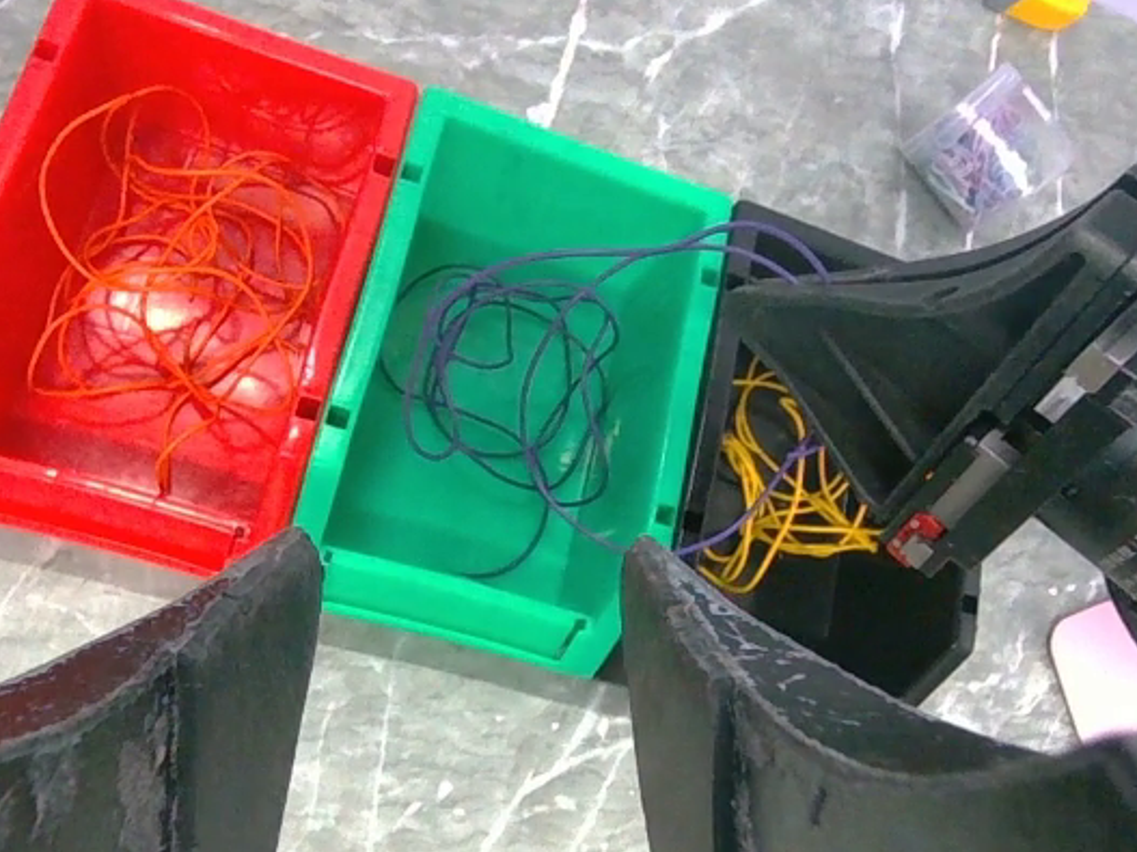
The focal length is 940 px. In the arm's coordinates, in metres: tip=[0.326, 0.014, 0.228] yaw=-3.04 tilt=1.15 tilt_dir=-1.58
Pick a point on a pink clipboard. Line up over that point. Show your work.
Pink clipboard: pixel (1122, 704)
Spot straight below the gripper: (357, 613)
Offset right in the picture ≈ 0.359 m
Offset up in the picture ≈ -0.031 m
Picture right, in the arm's axes = (cos(yaw), sin(yaw)) = (cos(-3.04), sin(-3.04)) = (-0.995, -0.101)
Picture up, in the arm's axes = (-sin(yaw), cos(yaw)) = (0.101, -0.995)
Move = offset right × picture right + offset up × picture up = 0.359 × (-0.995, -0.101) + (-0.031) × (0.101, -0.995) = (-0.360, -0.005) m
New position = tip + move = (0.326, 0.014) + (-0.360, -0.005) = (-0.034, 0.009) m
Length of the move = √((-0.360)² + (-0.005)²) = 0.360 m
Lined up before moving (within 0.02 m)? 0.360 ≥ 0.02, so no
